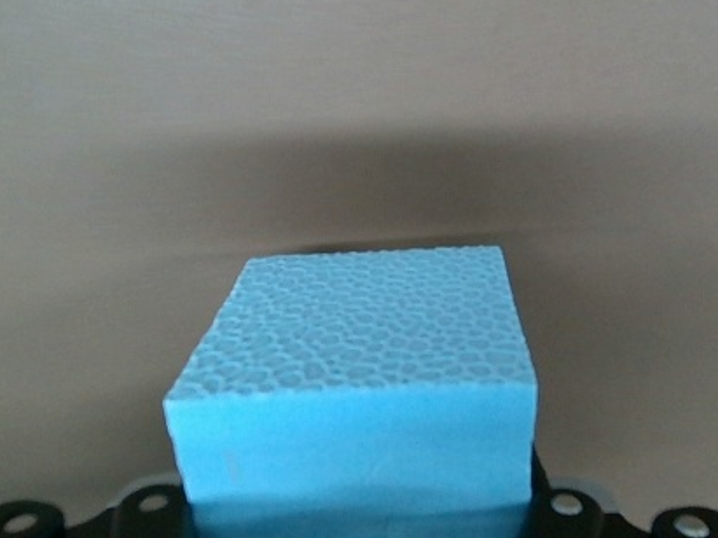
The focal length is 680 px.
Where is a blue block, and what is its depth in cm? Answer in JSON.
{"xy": [352, 407], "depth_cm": 10.5}
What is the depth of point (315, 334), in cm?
12.2
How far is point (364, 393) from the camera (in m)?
0.105
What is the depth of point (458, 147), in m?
0.186
